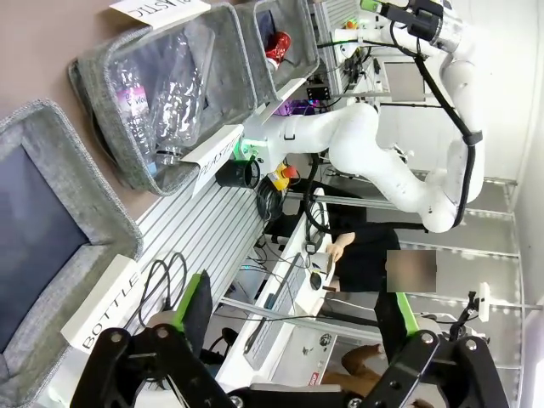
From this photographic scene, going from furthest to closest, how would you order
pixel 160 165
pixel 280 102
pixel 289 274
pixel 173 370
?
pixel 289 274
pixel 280 102
pixel 160 165
pixel 173 370

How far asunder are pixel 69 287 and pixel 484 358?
0.46 meters

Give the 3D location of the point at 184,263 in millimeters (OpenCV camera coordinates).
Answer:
(-183, 122, 681)

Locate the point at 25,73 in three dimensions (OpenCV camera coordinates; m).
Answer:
(-0.311, -0.178, 0.284)

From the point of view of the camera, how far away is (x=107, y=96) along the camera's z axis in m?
0.34

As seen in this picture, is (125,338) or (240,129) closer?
(125,338)

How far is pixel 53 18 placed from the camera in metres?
0.30

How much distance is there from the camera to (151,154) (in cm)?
49.5

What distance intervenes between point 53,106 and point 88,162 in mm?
83

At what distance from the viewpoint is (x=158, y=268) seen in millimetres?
628

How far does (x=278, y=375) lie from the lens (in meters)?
1.19

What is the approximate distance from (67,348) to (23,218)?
18.3cm

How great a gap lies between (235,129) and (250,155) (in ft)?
0.94

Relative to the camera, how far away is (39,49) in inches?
11.66

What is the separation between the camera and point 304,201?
1413 millimetres

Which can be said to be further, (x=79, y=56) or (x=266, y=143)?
(x=266, y=143)

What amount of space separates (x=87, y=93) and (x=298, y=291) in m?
1.15

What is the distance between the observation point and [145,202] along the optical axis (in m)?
0.55

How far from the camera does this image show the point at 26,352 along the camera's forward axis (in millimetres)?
298

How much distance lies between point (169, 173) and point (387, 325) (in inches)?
17.86

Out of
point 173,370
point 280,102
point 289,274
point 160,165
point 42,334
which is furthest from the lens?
point 289,274

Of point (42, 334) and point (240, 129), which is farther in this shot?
point (240, 129)

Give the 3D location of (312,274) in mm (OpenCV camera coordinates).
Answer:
(222, 297, 1413)
